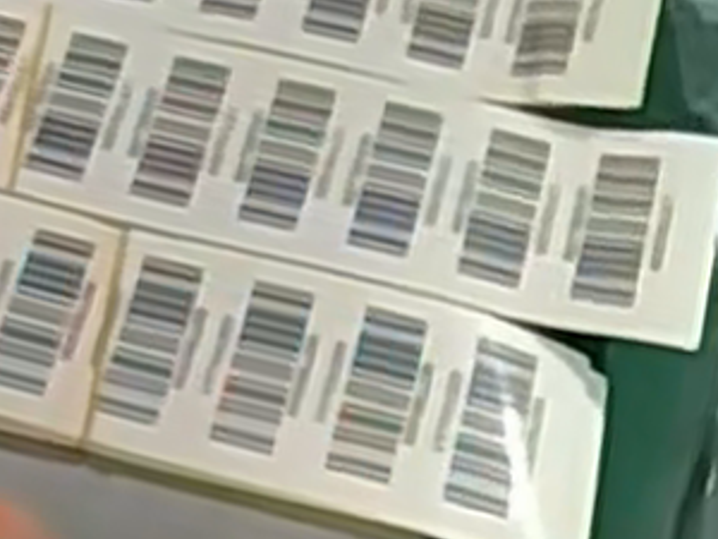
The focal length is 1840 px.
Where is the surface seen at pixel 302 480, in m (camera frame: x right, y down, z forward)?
(-0.012, 0.044, 0.388)

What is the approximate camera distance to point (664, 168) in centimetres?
41.4

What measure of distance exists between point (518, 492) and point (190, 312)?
8.1cm

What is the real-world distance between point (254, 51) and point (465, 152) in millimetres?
56

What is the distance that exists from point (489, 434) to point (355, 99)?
8.7 cm

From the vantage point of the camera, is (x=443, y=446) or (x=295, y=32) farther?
(x=295, y=32)

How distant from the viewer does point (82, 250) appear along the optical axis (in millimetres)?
409

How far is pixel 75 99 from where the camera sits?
42.6 cm

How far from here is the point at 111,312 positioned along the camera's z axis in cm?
40.4

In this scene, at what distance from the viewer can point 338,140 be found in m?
0.424

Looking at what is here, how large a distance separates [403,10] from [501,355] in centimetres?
9.1

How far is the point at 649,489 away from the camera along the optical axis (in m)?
0.416

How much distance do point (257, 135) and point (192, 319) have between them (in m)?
0.049

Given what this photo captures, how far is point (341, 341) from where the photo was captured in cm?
40.3

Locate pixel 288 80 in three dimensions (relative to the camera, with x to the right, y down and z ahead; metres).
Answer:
(-0.017, -0.045, 0.432)

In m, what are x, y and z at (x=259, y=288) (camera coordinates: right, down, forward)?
(-0.022, 0.004, 0.406)

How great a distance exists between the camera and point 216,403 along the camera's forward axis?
1.301ft

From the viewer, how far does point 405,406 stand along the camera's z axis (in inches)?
15.53

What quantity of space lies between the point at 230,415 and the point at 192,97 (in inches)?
3.14
